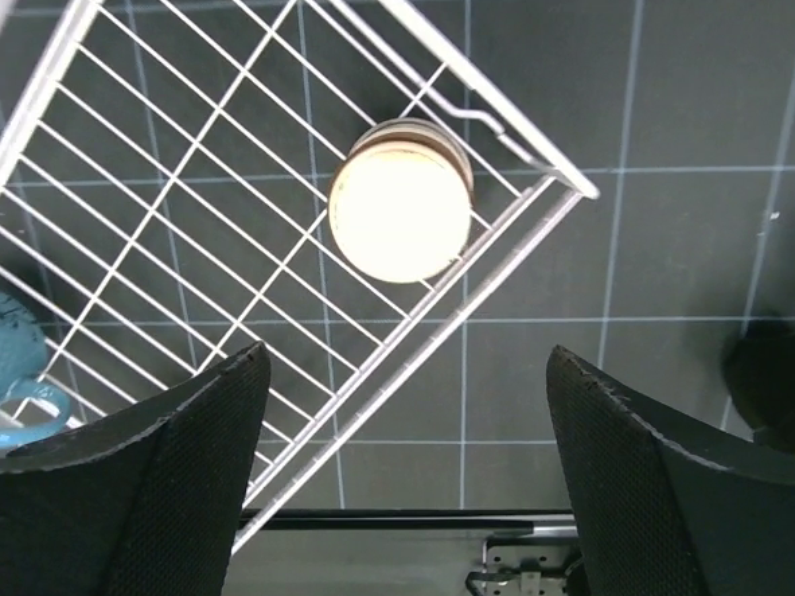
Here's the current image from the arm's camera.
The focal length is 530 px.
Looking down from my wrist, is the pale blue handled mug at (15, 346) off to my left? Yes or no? Yes.
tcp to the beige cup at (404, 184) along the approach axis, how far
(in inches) 4.0 in.
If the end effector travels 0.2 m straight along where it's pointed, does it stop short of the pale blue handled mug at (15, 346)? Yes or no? No.
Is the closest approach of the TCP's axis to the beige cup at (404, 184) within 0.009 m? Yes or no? No.
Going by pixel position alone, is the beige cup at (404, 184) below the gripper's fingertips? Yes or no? No.
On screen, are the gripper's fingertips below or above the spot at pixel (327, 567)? Above.
